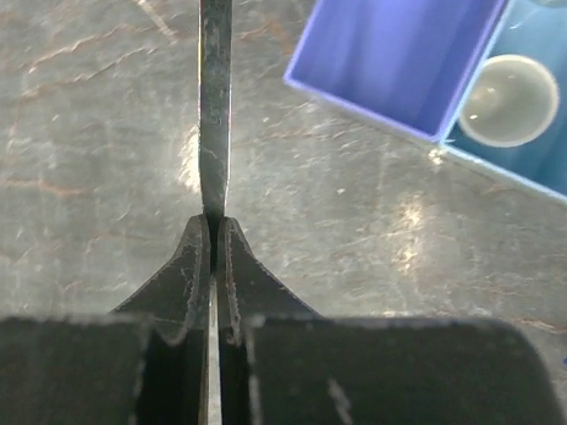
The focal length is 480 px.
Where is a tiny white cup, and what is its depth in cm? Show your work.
Pixel: (511, 106)
Edge pixels: (493, 146), (532, 60)
Size in the image = sqrt((532 - 493)^2 + (146 - 60)^2) = 94 px
Real size: about 4.4 cm
Distance from the camera = focal length * real size / size in the image = 480 * 4.4 / 94 = 22.5 cm
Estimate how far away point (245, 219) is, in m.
0.301
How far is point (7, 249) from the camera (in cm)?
33.5
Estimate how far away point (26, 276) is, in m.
0.333
